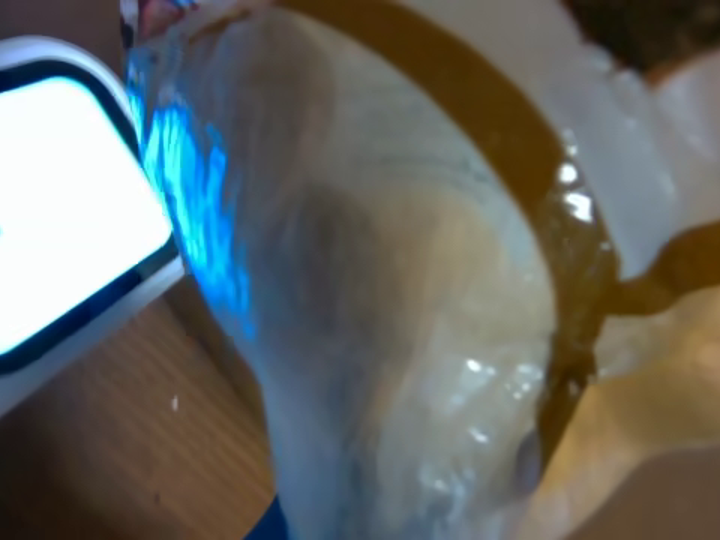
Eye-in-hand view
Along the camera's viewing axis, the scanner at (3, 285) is 13.4 centimeters out.
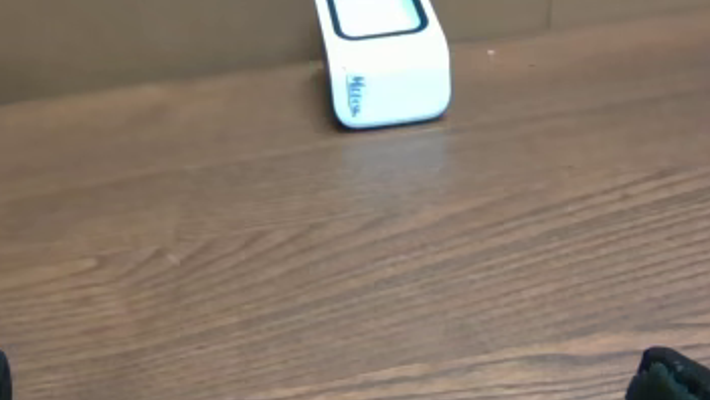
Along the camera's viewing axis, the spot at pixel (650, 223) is 39.2 centimeters out.
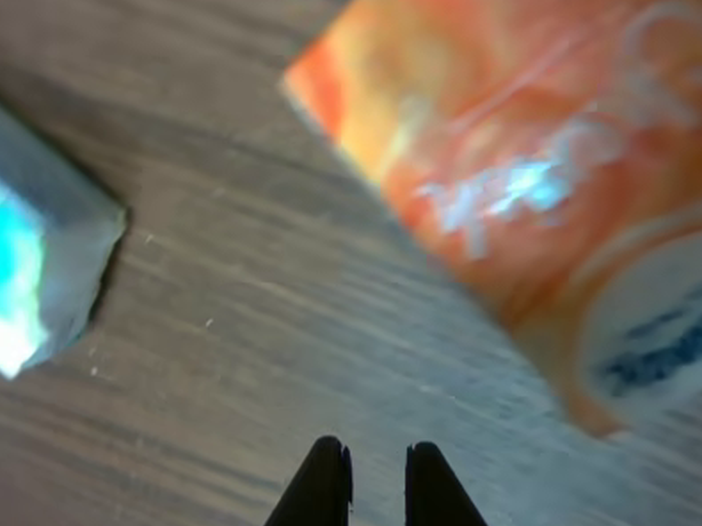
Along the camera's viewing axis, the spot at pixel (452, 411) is 13.1 centimeters out.
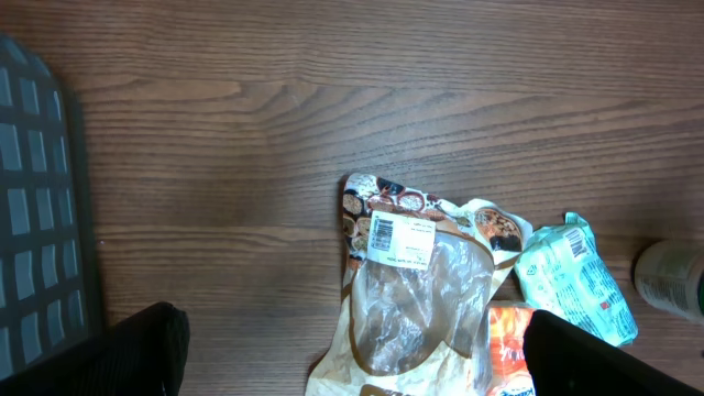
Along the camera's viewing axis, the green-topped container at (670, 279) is 29.9 centimeters out.
